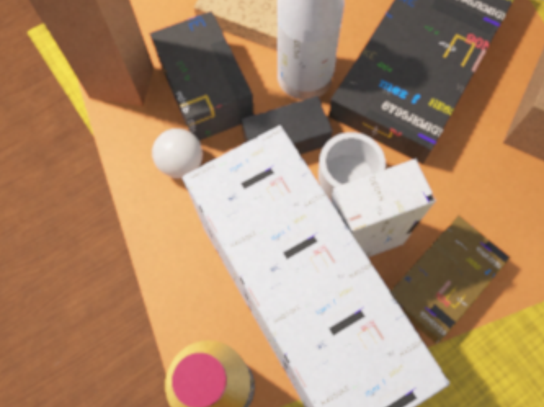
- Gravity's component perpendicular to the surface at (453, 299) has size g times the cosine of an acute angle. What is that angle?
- 0 deg
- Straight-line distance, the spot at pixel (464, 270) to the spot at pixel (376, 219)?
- 124 mm
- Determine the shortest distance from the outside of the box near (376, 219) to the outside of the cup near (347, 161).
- 13 mm
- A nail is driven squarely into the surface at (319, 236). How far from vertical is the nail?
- 0 deg
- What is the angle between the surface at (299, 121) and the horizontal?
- 0 deg
